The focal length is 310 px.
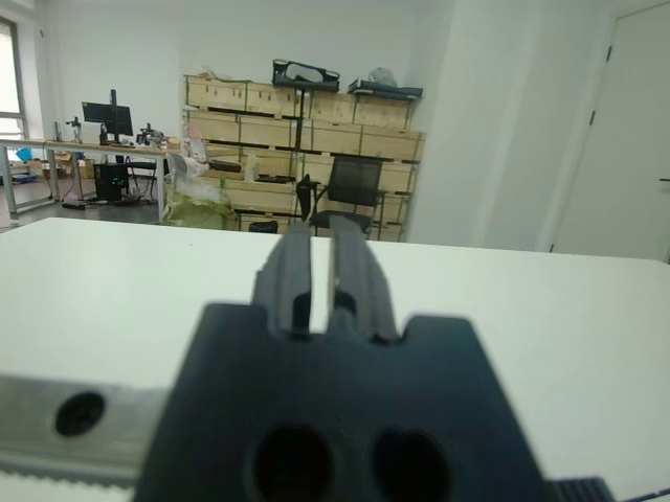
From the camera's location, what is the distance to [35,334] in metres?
0.268

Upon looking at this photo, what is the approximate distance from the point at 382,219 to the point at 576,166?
1.561m

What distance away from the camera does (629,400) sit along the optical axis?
258 millimetres

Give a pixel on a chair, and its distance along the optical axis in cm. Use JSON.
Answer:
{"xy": [350, 188], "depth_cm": 254.3}

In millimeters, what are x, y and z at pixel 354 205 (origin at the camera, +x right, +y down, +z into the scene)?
(320, -399, 2624)

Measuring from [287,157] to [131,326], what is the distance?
101.86 inches

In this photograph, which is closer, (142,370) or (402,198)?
(142,370)

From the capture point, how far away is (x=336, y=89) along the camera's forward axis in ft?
8.327

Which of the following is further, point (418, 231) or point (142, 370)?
point (418, 231)

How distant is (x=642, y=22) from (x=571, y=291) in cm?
280.8

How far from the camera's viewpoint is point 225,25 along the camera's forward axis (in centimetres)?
289.6

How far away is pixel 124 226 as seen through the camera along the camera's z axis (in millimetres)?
597

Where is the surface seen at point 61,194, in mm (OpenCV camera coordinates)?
(-2847, -651, 3414)

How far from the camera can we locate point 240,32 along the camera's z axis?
114.43 inches

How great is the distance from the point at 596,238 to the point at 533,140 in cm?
86.9

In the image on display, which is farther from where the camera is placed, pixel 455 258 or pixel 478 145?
pixel 478 145

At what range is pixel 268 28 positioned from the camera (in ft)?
9.479

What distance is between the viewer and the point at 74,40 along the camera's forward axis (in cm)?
318.9
